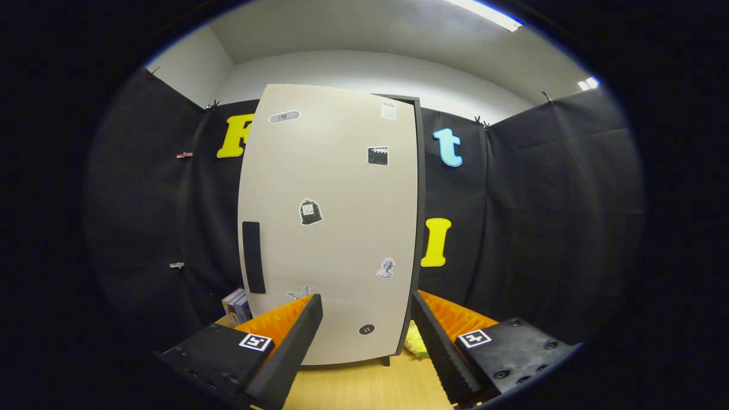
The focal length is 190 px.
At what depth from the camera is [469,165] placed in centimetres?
101.6

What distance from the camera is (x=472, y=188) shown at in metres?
1.013

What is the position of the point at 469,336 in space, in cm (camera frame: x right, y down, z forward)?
(5.0, 7.1, 6.1)

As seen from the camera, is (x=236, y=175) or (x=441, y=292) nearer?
(x=236, y=175)

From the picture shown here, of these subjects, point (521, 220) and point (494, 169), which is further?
point (494, 169)

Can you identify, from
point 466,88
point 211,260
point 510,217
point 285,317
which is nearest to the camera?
point 285,317

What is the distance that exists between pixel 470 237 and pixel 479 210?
194 millimetres

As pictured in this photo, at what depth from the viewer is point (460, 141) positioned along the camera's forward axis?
3.333 feet

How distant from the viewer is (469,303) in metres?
0.966

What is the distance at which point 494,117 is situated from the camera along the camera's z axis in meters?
1.070

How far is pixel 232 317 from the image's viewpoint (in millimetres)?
426

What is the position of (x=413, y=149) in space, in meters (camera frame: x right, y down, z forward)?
(0.104, -0.136, 0.386)

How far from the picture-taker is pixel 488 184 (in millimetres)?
1020

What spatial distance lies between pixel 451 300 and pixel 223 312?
131.4 centimetres

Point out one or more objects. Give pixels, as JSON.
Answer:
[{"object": "wooden worktop", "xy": [361, 386]}, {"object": "tall shoe cabinet", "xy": [331, 229]}]

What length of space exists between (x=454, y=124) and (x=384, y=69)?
2.070ft

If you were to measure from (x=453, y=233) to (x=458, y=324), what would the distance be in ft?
3.348

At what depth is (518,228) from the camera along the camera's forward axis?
2.531 ft
